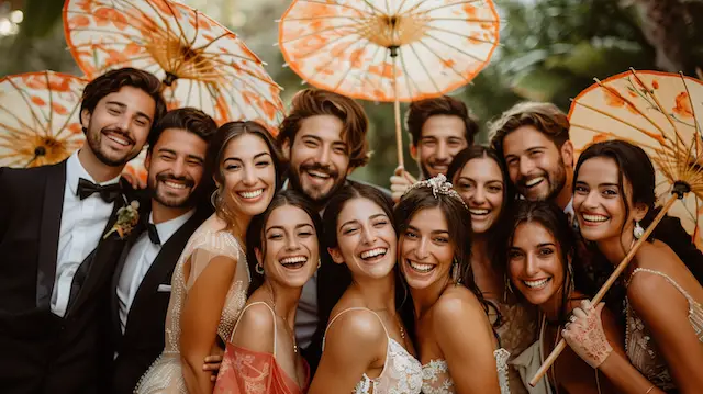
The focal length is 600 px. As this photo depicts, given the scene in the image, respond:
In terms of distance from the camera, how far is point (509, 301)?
13.6ft

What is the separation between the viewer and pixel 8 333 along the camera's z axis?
3.96 meters

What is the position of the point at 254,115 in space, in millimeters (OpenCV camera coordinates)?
(-729, -610, 4500)

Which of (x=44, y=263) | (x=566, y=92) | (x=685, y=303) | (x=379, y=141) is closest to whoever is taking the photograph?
(x=685, y=303)

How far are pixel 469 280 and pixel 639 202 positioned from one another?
1.14 meters

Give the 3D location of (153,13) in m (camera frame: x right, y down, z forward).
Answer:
(-1.39, -1.29, 4.21)

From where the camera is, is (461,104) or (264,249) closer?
(264,249)

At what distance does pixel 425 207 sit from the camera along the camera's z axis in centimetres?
354

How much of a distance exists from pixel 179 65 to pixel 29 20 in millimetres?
7538

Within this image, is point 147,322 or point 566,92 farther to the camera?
point 566,92

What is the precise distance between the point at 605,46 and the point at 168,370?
9655 millimetres

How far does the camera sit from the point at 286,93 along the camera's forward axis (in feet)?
48.2

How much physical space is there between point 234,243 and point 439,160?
2101 millimetres

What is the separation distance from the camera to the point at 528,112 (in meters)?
4.49

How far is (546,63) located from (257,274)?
892 centimetres

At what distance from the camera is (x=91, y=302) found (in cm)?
415

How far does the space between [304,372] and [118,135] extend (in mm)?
2120

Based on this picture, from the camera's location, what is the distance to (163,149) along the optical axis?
4.21m

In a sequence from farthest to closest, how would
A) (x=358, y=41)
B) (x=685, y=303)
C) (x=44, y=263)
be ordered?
(x=358, y=41)
(x=44, y=263)
(x=685, y=303)

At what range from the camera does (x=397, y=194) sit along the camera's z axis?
4426 mm

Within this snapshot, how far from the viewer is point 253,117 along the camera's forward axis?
14.8 feet

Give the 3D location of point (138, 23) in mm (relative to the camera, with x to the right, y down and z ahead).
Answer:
(-1533, -1251, 4324)

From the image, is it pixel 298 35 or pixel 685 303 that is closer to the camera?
pixel 685 303
